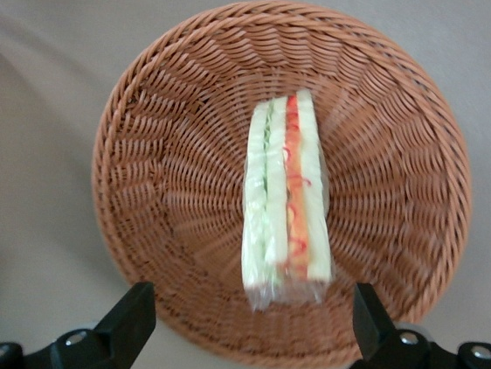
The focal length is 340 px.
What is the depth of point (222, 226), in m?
0.309
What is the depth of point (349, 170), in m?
0.279
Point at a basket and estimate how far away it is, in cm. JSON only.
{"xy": [169, 153], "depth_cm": 30.9}
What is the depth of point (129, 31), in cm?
29.6
